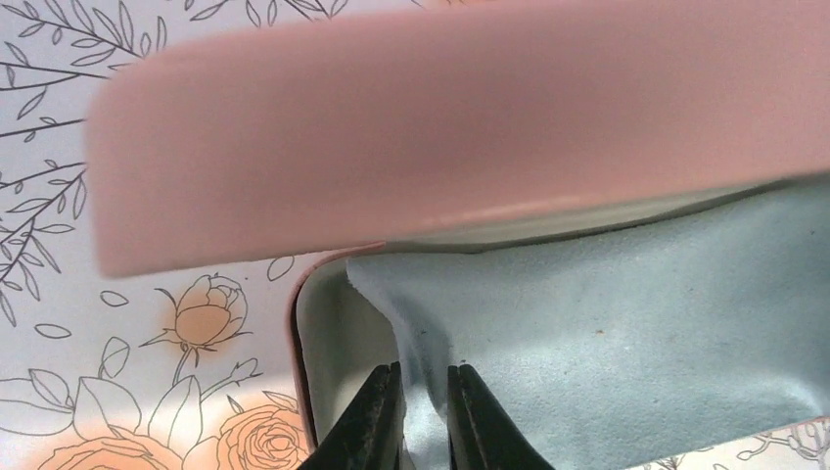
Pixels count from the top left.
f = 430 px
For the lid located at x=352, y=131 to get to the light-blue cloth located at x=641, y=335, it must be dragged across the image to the right.
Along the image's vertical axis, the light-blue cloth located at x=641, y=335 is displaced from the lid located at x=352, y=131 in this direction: down.
